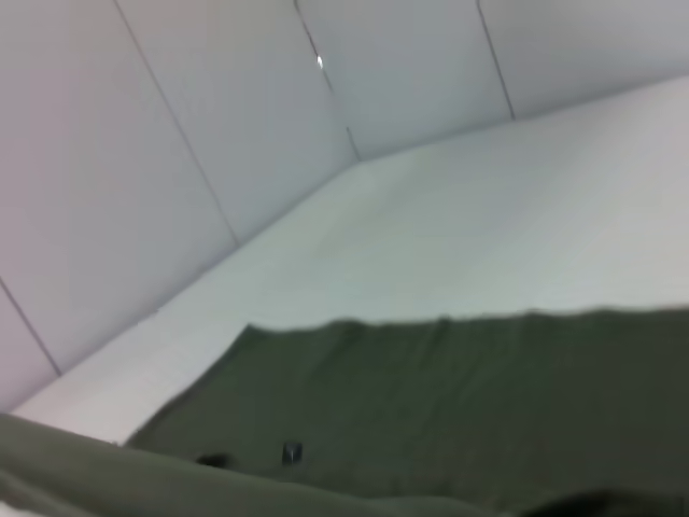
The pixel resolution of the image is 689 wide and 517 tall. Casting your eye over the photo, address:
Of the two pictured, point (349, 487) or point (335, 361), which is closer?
point (349, 487)

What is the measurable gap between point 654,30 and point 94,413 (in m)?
0.921

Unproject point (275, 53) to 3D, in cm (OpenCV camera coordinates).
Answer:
(-14.3, -39.1, 123.3)

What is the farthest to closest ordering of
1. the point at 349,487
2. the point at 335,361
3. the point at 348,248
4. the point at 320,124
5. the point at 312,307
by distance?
the point at 320,124, the point at 348,248, the point at 312,307, the point at 335,361, the point at 349,487

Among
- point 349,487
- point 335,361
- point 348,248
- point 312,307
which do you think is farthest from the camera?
point 348,248

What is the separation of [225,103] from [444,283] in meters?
0.647

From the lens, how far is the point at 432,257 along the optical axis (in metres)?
0.752

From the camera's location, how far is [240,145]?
1173mm

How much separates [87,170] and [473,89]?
0.656 m

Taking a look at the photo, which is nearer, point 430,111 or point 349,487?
point 349,487

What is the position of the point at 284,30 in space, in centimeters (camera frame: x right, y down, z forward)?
(-12.6, -44.0, 125.2)

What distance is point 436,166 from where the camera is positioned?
1104 mm

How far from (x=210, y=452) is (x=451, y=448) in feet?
0.760

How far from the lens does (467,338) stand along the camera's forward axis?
1.804 ft

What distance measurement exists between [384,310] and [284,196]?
0.625 metres

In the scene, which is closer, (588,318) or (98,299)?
(588,318)

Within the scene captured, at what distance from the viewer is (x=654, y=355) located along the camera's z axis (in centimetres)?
42.8

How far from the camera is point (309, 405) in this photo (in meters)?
0.561

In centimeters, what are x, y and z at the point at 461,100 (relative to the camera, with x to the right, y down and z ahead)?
(19.9, -29.0, 118.3)

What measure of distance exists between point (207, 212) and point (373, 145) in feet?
1.311

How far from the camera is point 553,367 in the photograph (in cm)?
46.2

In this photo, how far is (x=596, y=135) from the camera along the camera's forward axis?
35.43 inches

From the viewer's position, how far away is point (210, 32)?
44.44 inches
